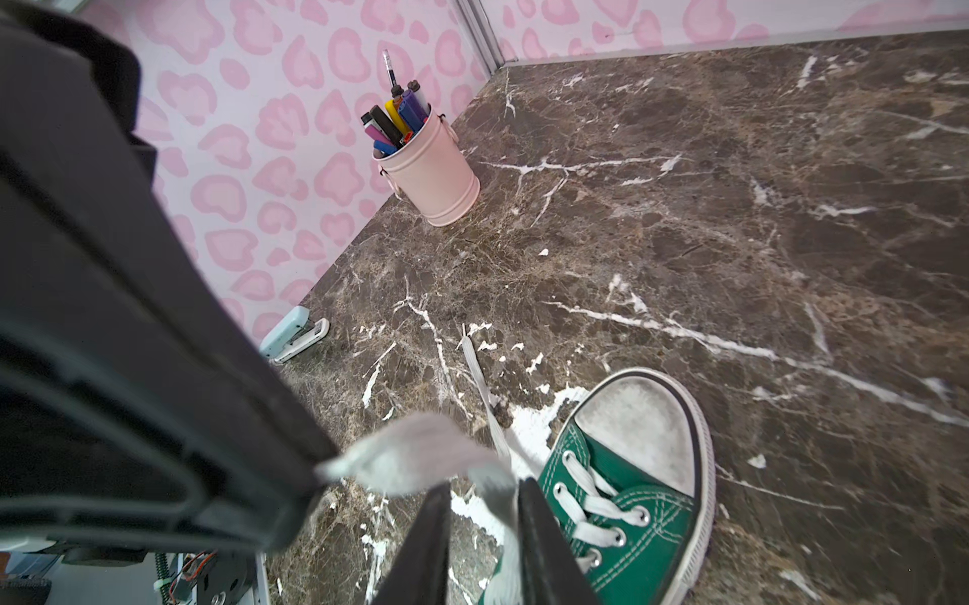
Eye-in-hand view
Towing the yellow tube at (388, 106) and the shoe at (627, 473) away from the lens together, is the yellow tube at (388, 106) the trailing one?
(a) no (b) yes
a
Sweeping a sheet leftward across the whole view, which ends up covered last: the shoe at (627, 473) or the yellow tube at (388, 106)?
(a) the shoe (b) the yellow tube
b
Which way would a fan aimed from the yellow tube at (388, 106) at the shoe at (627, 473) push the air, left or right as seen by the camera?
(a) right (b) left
a
